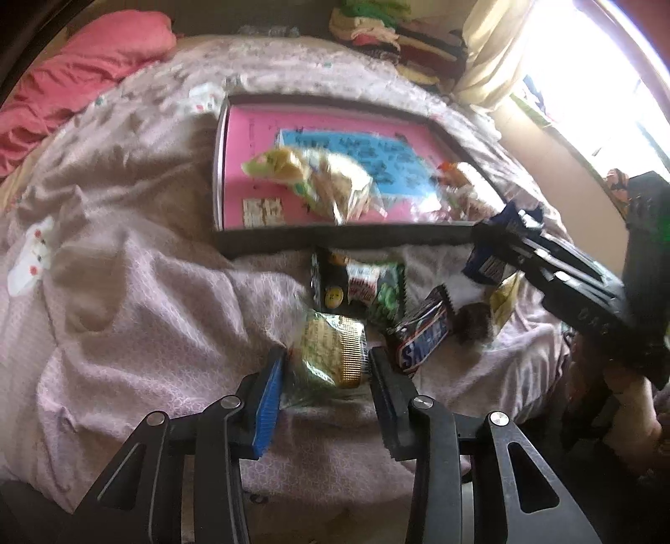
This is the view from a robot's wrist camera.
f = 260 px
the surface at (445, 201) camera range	21.5 centimeters
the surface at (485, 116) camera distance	107.8 centimeters
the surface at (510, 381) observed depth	16.2 centimeters
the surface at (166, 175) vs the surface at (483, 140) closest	the surface at (166, 175)
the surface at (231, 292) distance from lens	12.3 centimeters
